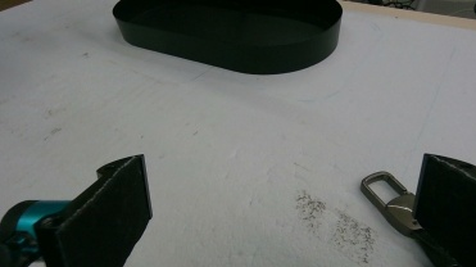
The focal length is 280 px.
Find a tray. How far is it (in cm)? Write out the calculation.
Location: (259, 36)
Endpoints: (123, 37), (338, 37)
Apparent span = 338 - 123 = 215 px
Actual span ≈ 25.0 cm
Depth = focal length · actual span / apparent span = 280 · 25.0 / 215 = 32.6 cm
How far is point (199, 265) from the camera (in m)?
0.15
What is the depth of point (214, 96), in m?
0.26
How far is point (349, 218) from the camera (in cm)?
16.3
